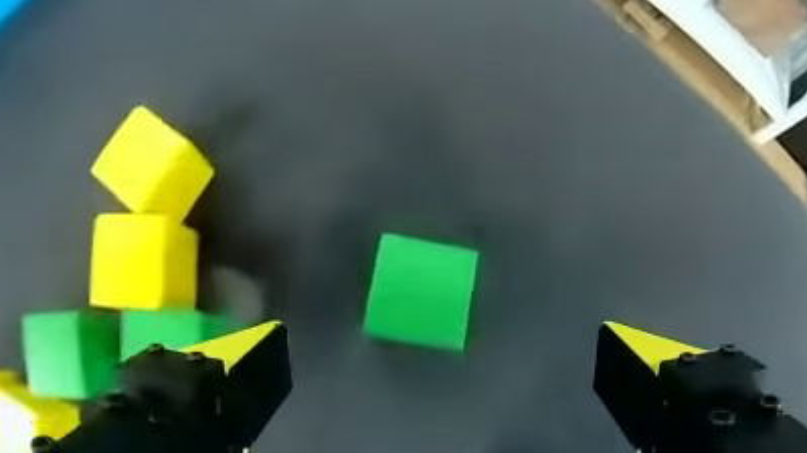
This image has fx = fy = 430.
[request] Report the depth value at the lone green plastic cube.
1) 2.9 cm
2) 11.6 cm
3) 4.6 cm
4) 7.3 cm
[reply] 2)
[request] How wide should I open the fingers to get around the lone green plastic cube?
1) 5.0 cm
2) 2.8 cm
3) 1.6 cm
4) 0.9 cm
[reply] 2)
